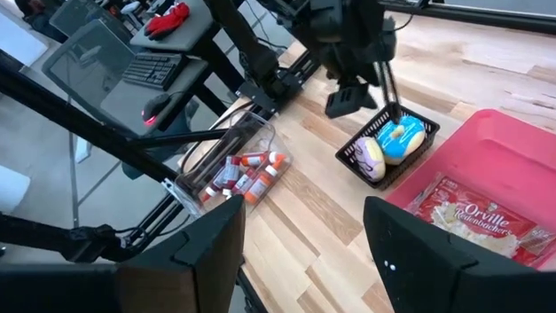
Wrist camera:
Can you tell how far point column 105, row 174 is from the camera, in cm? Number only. 307.2
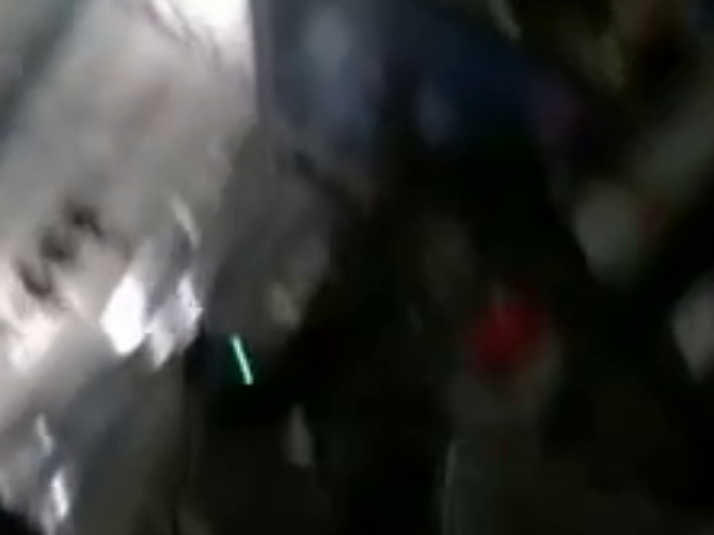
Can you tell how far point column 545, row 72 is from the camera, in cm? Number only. 108.1
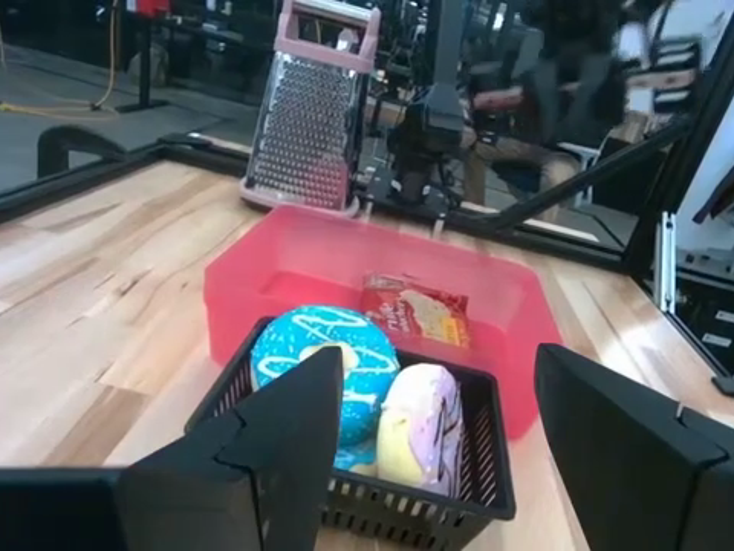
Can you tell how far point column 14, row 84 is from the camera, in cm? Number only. 444.1
